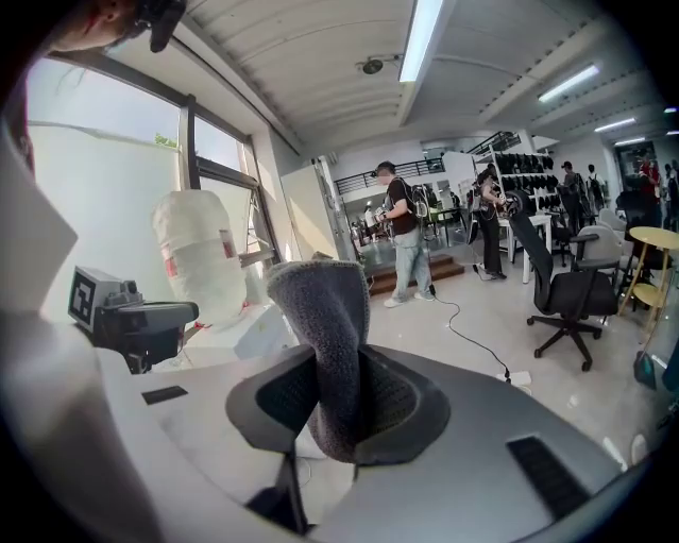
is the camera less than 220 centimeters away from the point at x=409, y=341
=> yes
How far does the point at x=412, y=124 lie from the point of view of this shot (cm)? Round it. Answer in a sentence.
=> The range from the camera to the point at x=412, y=124 is 213 centimeters.
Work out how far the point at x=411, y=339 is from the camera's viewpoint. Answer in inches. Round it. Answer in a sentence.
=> The camera is separated from the point at x=411, y=339 by 53 inches.
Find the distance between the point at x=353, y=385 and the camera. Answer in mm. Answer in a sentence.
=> The range from the camera to the point at x=353, y=385 is 87 millimeters.
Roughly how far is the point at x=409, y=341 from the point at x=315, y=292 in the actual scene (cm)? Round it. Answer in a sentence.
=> The actual distance between the point at x=409, y=341 and the point at x=315, y=292 is close to 154 centimeters.
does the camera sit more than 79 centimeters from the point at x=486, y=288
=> yes
